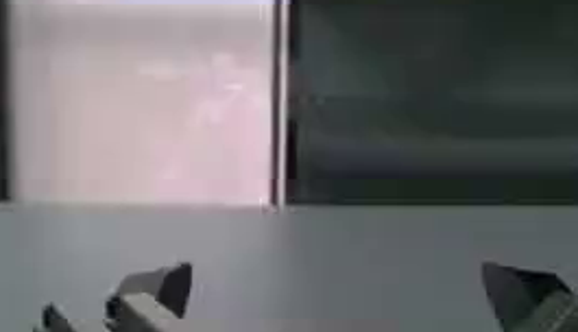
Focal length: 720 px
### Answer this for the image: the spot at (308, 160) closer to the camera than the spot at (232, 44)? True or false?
True

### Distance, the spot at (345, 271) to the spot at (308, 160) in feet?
2.3ft

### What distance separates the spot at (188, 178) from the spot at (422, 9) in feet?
2.3ft

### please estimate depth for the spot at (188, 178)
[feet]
5.9ft

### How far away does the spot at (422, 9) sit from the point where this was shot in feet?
5.0ft

